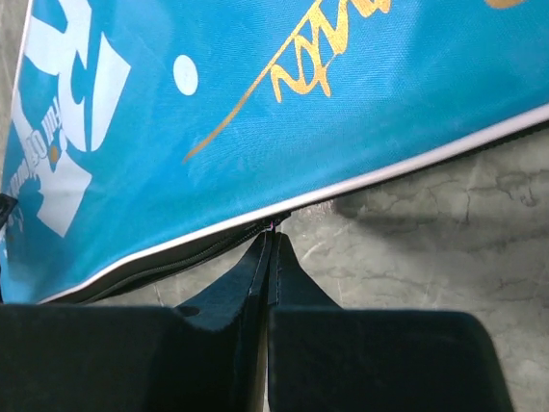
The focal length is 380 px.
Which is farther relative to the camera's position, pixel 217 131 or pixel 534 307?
pixel 217 131

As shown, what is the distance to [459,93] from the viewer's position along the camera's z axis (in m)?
0.102

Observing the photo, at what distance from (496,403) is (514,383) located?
0.457 ft

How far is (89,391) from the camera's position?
3.0 cm

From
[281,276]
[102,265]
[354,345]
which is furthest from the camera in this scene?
[102,265]

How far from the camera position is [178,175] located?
0.180 meters

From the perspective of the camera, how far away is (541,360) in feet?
0.421

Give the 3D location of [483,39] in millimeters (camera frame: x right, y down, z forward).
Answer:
(55, -44, 96)

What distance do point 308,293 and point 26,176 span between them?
0.273 metres

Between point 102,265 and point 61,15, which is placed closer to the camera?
point 61,15

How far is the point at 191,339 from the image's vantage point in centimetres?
4.2

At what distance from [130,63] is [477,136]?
0.508 feet

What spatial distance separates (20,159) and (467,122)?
29.6 cm

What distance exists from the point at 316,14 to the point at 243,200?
0.246 feet

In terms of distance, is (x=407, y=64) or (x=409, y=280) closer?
(x=407, y=64)

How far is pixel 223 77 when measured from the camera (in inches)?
5.89

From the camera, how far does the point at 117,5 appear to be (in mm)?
172

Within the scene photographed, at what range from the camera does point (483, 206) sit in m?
0.124

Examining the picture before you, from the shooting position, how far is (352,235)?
0.523 ft

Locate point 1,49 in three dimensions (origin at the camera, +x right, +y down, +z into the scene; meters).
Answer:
(-0.223, -0.128, 0.310)

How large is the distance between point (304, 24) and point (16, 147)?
0.823 feet

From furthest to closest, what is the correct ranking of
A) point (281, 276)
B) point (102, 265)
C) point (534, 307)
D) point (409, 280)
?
point (102, 265) > point (409, 280) > point (534, 307) > point (281, 276)

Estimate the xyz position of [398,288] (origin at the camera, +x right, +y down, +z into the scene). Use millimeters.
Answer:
(51, 34, 154)
